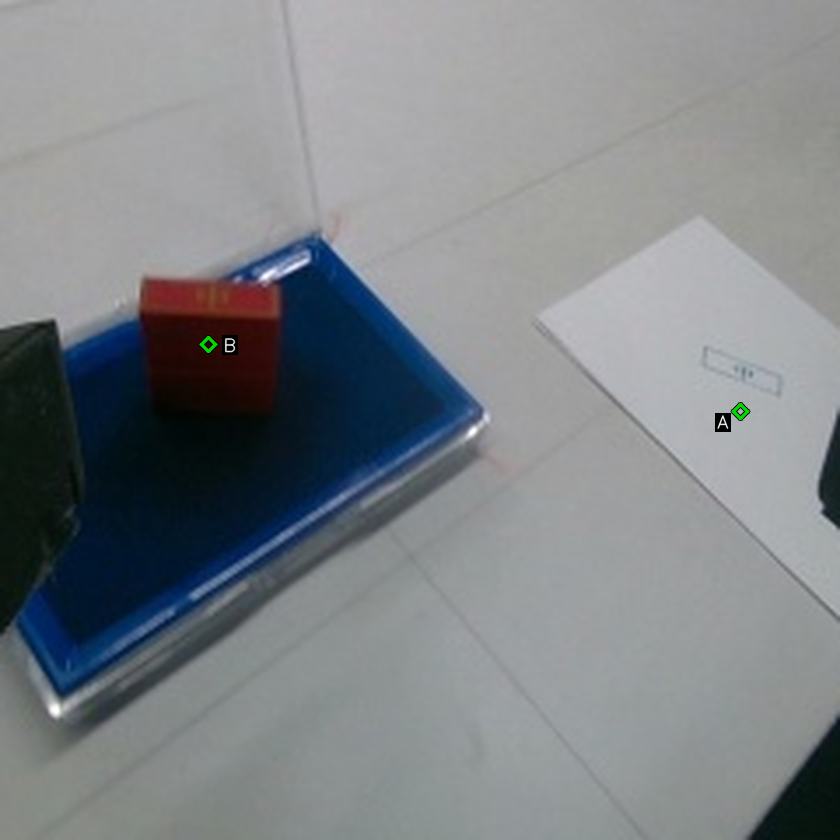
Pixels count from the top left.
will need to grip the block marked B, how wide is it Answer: 3.3 centimetres
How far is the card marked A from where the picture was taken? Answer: 26.4 centimetres
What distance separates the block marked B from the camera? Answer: 19.1 centimetres
